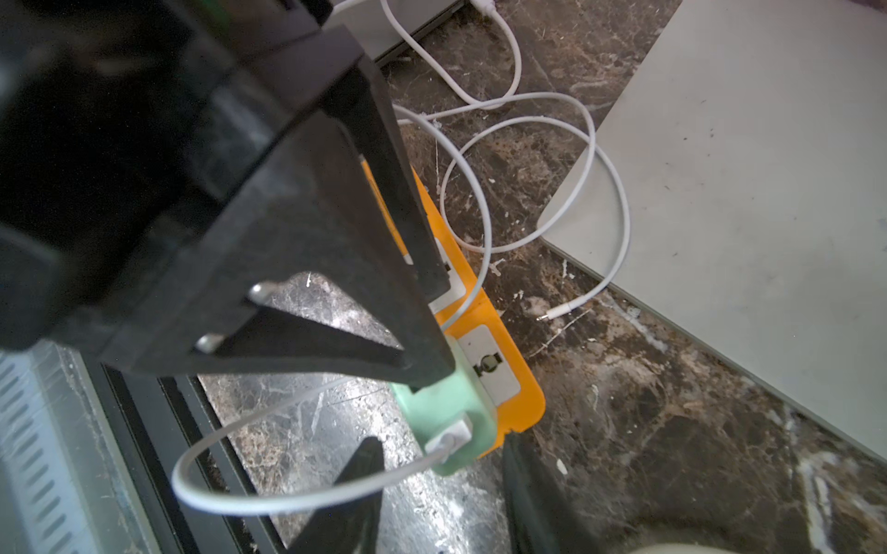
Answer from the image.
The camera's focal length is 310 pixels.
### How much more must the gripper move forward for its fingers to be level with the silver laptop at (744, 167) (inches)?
4.4 inches in the pointing direction.

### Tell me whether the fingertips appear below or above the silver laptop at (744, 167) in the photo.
The fingertips appear below the silver laptop at (744, 167) in the photo.

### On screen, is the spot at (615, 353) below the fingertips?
No.

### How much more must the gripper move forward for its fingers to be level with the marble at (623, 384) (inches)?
2.4 inches in the pointing direction.

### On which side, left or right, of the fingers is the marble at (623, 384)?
I'm going with right.

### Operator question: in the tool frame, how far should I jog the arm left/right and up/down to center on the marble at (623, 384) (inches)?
Shift 3.8 inches right and 1.4 inches down.

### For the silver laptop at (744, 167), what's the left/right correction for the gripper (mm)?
Looks like 162 millimetres right.

